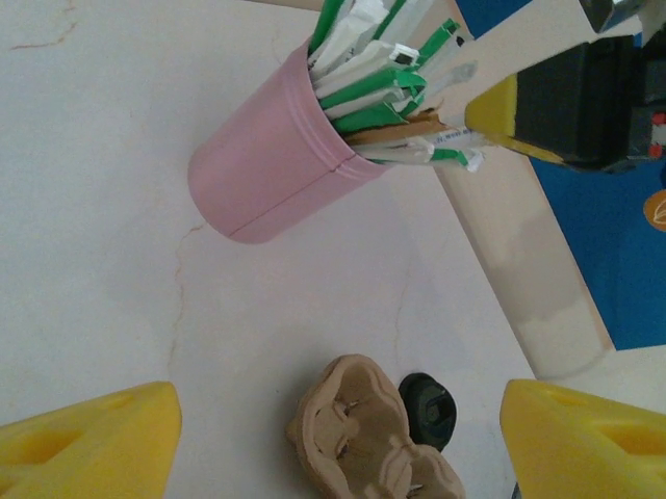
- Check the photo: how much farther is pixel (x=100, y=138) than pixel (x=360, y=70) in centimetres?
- 9.7 centimeters behind.
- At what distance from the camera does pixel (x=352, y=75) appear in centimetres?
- 21.3 centimeters.
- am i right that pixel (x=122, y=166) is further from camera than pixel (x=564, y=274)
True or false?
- false
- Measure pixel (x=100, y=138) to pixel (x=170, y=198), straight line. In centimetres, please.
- Looks like 6.5 centimeters.
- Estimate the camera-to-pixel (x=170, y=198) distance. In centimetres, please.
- The depth is 32.8 centimeters.
